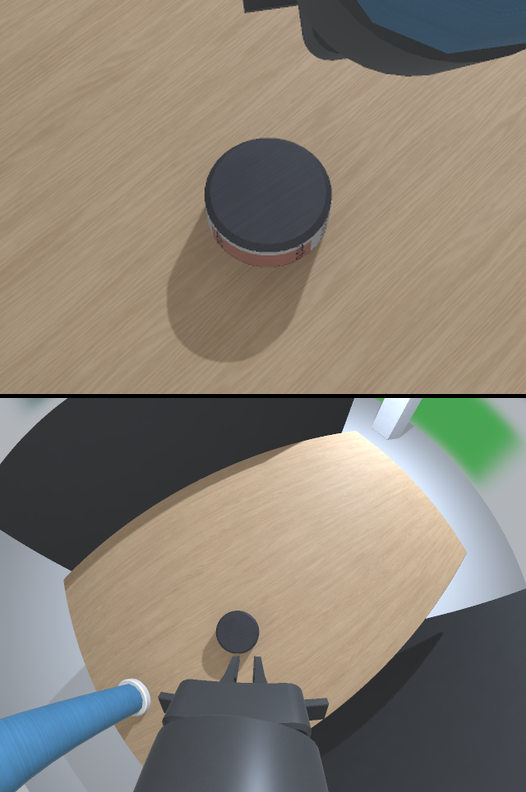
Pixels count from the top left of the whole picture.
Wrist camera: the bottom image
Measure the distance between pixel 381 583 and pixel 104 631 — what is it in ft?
2.338

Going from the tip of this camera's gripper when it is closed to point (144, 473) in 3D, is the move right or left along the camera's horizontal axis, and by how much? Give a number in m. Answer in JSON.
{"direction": "left", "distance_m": 0.326}

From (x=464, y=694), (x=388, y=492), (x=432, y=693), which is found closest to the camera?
(x=464, y=694)

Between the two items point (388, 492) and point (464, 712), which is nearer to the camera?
point (464, 712)

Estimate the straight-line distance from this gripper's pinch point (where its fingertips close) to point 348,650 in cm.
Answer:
34.0

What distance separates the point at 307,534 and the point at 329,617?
208mm

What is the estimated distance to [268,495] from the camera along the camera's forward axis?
20.11 inches

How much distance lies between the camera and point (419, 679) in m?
0.552

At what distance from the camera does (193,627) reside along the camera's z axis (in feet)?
1.374

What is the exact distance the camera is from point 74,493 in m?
0.326

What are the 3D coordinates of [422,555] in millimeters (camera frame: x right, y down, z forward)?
(491, -120, 489)

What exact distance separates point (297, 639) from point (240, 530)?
0.945 ft

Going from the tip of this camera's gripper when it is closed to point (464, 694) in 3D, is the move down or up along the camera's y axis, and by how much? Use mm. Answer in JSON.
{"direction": "down", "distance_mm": 222}

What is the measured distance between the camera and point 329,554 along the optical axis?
18.57 inches

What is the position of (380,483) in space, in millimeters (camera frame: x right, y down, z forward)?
(404, -387, 553)

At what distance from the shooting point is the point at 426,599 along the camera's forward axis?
45.4 centimetres

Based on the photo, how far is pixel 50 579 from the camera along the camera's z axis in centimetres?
122.8

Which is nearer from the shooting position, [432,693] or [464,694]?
[464,694]

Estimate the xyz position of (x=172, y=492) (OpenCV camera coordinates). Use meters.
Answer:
(-0.303, -0.341, 0.579)

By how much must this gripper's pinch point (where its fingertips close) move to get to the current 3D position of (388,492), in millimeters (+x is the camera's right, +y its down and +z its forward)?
(437, -396, 391)

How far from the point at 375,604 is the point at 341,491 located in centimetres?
34.6

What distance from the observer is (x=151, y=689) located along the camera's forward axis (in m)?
0.380

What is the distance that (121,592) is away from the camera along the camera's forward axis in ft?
1.415

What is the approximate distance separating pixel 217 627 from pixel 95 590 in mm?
377

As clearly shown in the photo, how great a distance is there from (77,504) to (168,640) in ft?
1.522

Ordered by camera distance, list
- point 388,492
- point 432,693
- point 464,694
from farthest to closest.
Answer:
point 388,492
point 432,693
point 464,694
